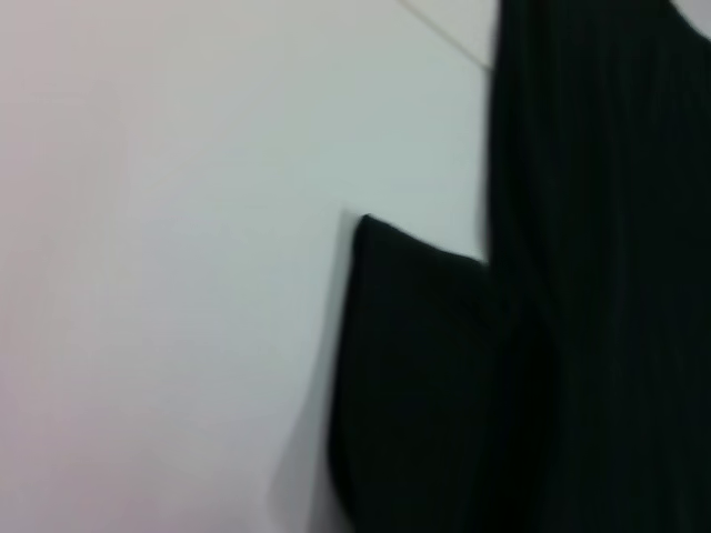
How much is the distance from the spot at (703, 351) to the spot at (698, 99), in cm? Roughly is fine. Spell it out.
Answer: Twenty-six centimetres.
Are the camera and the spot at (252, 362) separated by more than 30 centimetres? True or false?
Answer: False.
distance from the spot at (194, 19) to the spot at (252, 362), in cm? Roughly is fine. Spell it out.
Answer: Fourteen centimetres.
